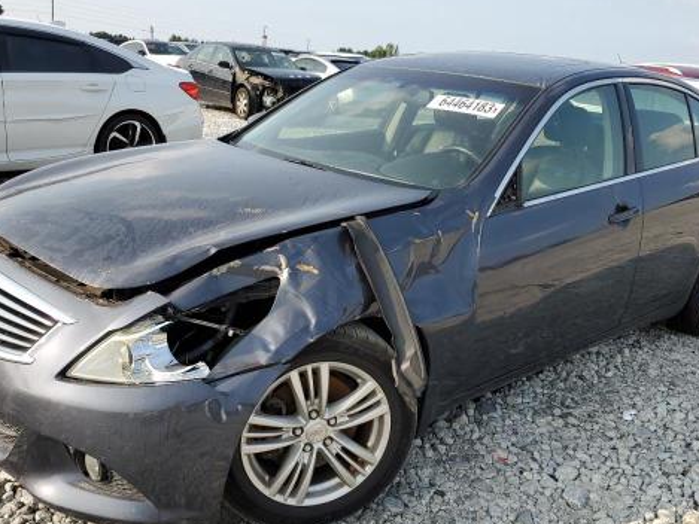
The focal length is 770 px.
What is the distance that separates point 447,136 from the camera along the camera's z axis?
3.32m

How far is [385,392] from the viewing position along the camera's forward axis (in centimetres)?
261

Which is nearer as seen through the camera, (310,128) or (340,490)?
(340,490)

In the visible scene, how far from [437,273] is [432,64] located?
5.11ft

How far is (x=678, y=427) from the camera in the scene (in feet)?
11.8

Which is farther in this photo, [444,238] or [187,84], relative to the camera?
[187,84]

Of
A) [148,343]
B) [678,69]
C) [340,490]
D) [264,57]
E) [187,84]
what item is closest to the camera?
[148,343]

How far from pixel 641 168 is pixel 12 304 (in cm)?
292

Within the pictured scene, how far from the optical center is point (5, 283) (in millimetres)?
2416

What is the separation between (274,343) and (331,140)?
1.52 m

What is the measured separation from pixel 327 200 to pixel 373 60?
5.69 feet

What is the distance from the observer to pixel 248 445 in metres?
2.39

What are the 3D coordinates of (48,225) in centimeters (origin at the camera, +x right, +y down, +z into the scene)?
(-102, -12, 260)

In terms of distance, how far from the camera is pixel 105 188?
115 inches

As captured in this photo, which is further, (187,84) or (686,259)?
(187,84)

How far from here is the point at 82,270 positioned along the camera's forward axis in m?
2.32

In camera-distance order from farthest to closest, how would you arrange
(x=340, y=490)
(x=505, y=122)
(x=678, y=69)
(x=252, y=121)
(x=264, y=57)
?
1. (x=264, y=57)
2. (x=678, y=69)
3. (x=252, y=121)
4. (x=505, y=122)
5. (x=340, y=490)

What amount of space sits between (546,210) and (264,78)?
11239 millimetres

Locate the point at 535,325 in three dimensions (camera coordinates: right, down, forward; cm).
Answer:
(78, 26, 320)

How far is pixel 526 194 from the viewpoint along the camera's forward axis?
10.3 feet

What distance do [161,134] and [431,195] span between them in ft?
16.9

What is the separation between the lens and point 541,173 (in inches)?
127

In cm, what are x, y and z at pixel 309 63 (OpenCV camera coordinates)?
(-87, -430, 1682)
